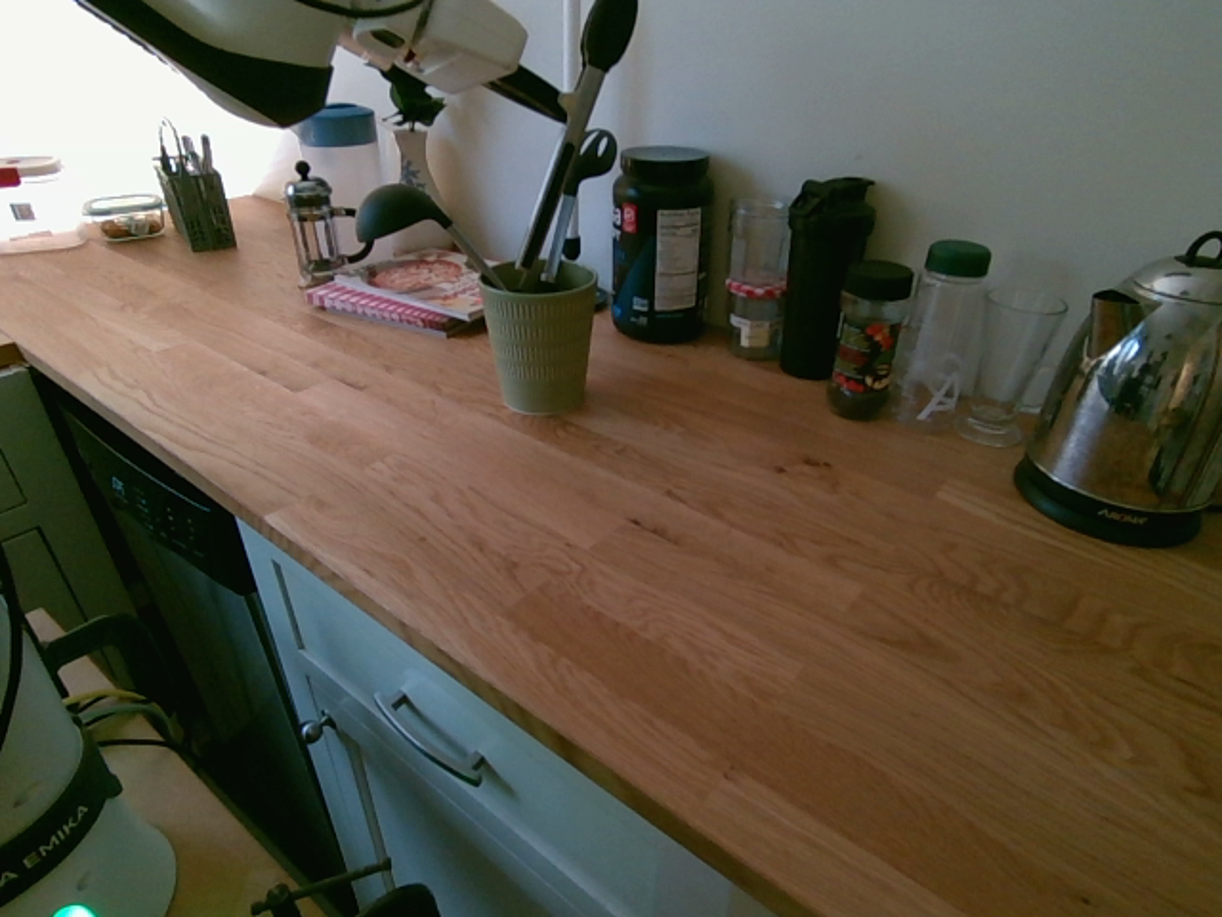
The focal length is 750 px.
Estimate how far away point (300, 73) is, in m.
0.519
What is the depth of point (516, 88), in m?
0.686
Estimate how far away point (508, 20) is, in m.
0.589
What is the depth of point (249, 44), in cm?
49.1
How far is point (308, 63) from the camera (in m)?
0.521
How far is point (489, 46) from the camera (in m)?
0.589
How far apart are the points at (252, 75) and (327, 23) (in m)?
0.066
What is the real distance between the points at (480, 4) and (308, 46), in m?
0.141
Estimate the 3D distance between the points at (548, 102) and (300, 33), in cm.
25.8
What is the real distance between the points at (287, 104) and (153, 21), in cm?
9.4
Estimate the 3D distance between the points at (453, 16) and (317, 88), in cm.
12.2
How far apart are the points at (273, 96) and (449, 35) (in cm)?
14.6
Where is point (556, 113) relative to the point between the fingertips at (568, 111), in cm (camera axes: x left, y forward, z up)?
1.0, -1.4, -0.8
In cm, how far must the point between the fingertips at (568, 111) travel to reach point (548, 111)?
2.5
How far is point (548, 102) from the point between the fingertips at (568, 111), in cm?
2.8
